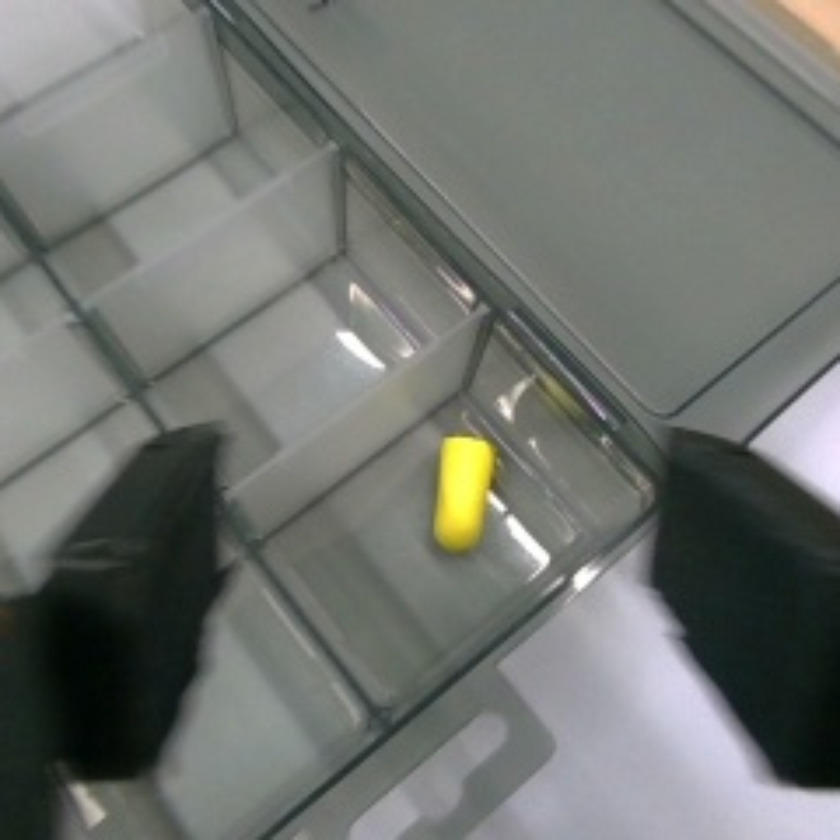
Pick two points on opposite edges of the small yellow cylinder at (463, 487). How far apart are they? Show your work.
True span ≈ 2.4 cm
Opposite edges: (458, 552), (468, 440)
Span in the image = sqrt((468 - 458)^2 + (552 - 440)^2) = 112 px
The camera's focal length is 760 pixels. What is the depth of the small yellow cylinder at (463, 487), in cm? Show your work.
Depth = focal length * true span / span in the image = 760 * 2.4 / 112 = 16.3 cm
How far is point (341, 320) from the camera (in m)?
0.187
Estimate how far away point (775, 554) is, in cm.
7.0
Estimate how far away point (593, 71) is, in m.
0.208
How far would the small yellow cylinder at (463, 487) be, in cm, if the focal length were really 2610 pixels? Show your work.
Depth = focal length * true span / span in the image = 2610 * 2.4 / 112 = 55.9 cm
